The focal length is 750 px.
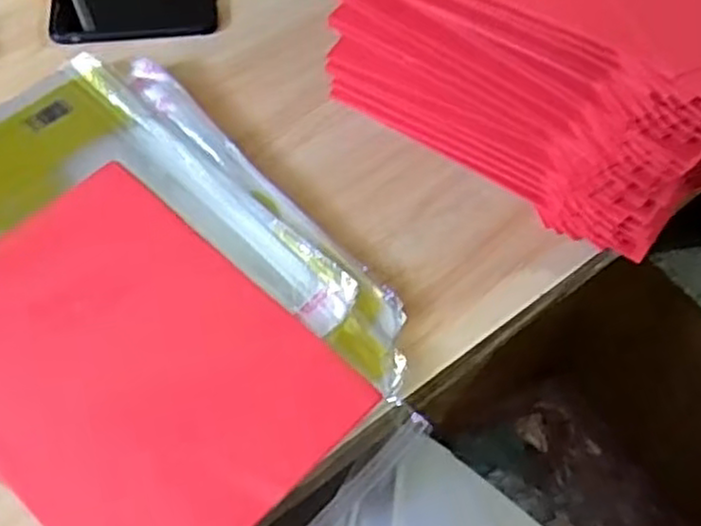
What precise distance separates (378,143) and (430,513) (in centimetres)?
30.2

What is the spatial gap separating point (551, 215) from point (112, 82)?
14.78 inches

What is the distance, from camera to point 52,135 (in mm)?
620

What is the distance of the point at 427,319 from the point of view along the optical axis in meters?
0.548

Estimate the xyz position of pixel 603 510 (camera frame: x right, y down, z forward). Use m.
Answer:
(0.422, 0.412, 1.215)

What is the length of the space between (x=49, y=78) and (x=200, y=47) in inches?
5.11

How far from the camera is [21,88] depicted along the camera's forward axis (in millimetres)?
649

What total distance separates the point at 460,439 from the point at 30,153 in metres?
0.804

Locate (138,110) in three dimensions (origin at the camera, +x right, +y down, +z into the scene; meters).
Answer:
(-0.172, -0.122, 0.629)

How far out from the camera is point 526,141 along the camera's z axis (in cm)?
56.6

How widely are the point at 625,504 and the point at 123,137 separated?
98.9cm

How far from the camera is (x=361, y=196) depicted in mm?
611

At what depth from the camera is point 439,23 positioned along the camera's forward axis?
1.809 ft

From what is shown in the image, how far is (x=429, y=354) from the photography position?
1.756ft

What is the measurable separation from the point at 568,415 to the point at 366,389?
86.9 centimetres

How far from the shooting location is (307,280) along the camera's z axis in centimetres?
54.8

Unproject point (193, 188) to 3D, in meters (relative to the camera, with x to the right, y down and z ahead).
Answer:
(-0.121, -0.056, 0.592)

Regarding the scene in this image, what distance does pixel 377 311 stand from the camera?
0.537 metres
